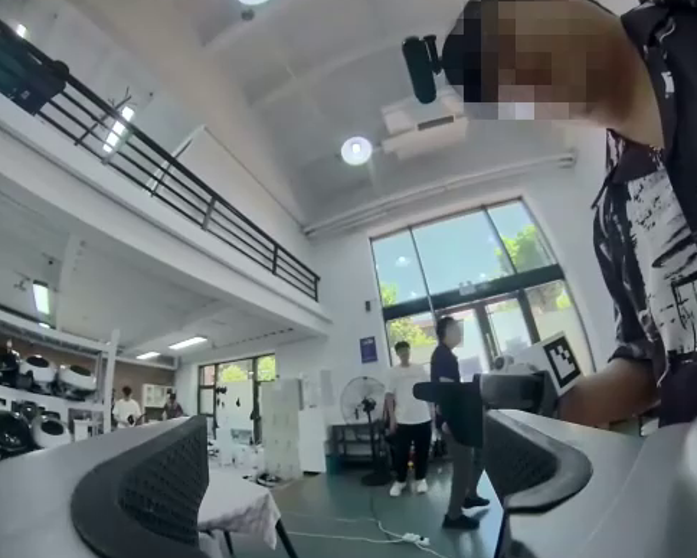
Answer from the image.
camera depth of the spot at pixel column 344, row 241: 217 in
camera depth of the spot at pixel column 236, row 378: 212 in
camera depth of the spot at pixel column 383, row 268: 196 in
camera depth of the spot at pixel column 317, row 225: 212 in
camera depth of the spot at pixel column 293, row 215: 204 in
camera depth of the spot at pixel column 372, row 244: 212 in
